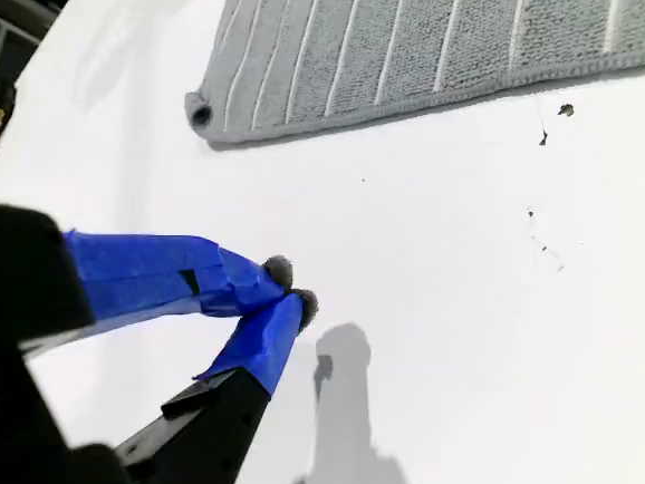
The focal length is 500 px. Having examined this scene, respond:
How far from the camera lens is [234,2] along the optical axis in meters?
0.259

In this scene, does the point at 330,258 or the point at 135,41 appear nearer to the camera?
the point at 330,258

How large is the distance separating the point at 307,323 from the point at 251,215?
60 millimetres

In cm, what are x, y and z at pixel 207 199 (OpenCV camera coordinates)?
(-5.1, -1.9, 22.5)

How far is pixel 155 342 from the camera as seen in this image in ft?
0.729

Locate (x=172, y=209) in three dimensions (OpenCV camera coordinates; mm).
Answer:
(-73, -16, 247)

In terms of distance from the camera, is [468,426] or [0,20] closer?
[468,426]

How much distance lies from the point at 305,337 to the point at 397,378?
0.123 feet

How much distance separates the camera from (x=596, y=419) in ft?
0.321

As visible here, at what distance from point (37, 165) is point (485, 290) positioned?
45.5 cm

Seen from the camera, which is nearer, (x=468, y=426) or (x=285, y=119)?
(x=468, y=426)

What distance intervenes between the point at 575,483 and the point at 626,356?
0.088 ft

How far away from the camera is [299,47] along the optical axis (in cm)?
20.5

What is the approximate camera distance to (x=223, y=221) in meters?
0.210

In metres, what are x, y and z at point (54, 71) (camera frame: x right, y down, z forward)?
(-0.262, -0.166, 0.505)

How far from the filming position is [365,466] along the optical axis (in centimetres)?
13.1

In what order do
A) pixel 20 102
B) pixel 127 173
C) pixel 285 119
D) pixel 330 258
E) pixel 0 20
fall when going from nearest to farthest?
pixel 330 258
pixel 285 119
pixel 127 173
pixel 20 102
pixel 0 20

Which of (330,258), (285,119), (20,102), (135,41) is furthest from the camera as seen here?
(20,102)

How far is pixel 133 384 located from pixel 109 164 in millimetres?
159

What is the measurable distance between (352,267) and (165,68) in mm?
212

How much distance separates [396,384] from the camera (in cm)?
13.2

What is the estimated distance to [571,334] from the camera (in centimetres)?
10.5

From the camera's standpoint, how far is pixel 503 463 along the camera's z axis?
0.353ft
